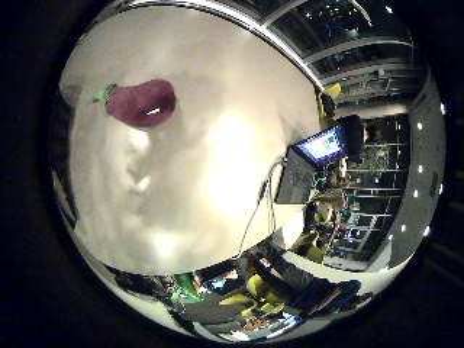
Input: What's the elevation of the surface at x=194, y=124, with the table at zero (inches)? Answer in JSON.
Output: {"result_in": 0.0}
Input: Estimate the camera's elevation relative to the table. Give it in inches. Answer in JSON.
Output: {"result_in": 10.5}
